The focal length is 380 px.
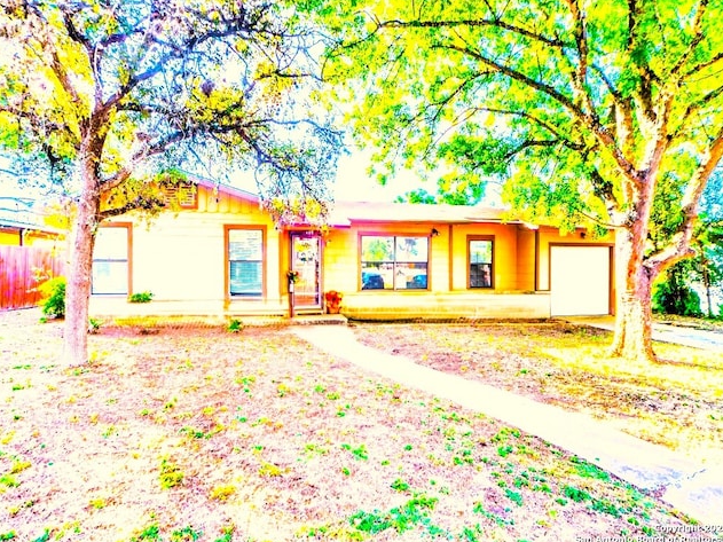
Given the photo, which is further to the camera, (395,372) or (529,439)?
(395,372)

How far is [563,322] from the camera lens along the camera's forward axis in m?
12.1

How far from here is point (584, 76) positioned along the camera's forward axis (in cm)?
645

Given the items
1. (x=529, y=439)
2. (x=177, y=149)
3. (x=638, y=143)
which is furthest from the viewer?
(x=638, y=143)

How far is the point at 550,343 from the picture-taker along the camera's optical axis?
8811 mm

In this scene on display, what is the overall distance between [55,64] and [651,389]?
8.96 meters

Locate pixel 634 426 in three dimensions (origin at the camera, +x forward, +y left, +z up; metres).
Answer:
(4.13, -2.99, -1.71)

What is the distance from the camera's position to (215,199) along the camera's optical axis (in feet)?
34.9

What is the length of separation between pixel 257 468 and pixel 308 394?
185cm

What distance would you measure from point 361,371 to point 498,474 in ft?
10.9

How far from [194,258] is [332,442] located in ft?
28.3

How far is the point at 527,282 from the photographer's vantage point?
13.2 metres

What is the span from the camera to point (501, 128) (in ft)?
29.1

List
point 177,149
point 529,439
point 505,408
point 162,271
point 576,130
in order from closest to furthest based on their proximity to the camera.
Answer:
point 529,439, point 505,408, point 177,149, point 576,130, point 162,271

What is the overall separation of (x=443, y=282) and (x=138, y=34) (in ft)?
35.2

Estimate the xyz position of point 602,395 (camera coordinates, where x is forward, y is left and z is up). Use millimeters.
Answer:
(5148, -3294, -1712)

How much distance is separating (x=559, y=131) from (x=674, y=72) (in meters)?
2.04

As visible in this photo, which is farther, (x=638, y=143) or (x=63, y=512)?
(x=638, y=143)

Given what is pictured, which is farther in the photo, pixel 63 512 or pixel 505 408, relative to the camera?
pixel 505 408

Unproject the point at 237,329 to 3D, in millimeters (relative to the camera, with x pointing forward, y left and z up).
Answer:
(9680, 3175, -1501)

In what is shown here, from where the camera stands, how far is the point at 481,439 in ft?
12.1

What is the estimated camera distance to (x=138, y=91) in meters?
5.45

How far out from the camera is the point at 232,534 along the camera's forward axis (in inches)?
88.7
